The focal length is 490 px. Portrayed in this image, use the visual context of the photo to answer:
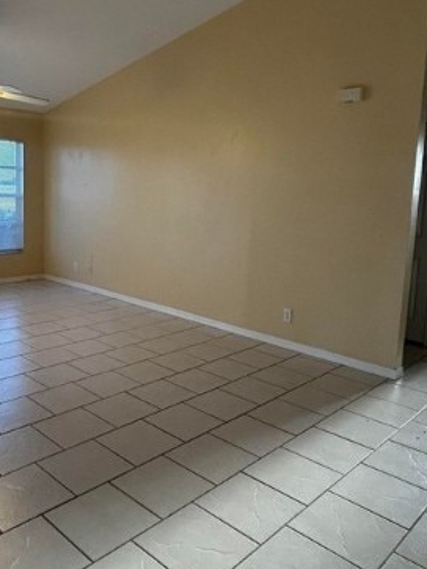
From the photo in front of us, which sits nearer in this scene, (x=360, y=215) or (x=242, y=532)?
(x=242, y=532)

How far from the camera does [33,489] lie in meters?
2.21

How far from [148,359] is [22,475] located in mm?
1757

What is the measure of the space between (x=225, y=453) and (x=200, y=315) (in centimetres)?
254

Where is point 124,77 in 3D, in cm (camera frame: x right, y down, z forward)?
(-104, -240, 543)

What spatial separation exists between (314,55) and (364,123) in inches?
28.4

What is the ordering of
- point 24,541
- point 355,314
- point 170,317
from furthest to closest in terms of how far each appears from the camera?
point 170,317, point 355,314, point 24,541

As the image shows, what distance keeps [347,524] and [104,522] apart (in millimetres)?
1015

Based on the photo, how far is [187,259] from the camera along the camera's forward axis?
5147 millimetres

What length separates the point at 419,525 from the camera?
2282 millimetres

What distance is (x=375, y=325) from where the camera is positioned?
3964 mm

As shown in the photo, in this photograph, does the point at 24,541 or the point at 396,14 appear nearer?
the point at 24,541

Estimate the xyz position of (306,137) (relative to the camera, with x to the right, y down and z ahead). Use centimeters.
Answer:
(74, -123, 413)

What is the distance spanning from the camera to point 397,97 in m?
3.64

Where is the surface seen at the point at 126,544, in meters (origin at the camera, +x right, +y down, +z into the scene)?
(-0.35, 1.00, 1.96)

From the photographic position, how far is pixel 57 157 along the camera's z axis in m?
6.53

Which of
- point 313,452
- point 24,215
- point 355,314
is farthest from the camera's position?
point 24,215

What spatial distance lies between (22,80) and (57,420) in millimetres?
4204

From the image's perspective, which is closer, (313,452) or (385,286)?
(313,452)

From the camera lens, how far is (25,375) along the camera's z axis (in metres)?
3.48

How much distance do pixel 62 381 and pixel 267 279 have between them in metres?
2.04

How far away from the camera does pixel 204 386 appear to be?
353 cm

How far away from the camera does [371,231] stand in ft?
12.8
